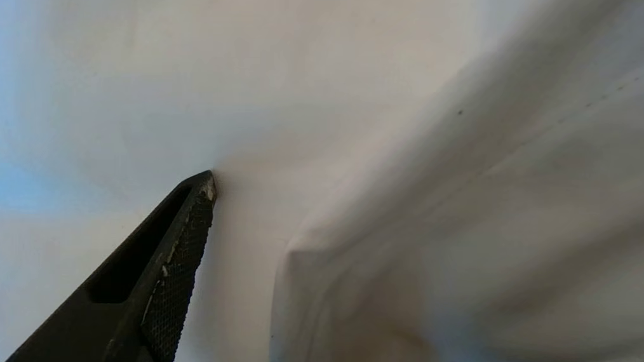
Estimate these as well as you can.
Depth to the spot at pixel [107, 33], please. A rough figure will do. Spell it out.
fourteen centimetres

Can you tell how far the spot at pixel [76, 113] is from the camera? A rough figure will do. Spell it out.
fourteen centimetres

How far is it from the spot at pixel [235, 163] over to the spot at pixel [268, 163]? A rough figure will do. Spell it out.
one centimetre

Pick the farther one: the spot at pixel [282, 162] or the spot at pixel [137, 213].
the spot at pixel [137, 213]

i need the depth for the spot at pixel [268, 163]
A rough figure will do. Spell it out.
twelve centimetres

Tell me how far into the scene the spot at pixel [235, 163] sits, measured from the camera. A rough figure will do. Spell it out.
twelve centimetres

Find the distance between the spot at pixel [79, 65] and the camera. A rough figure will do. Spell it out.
fourteen centimetres

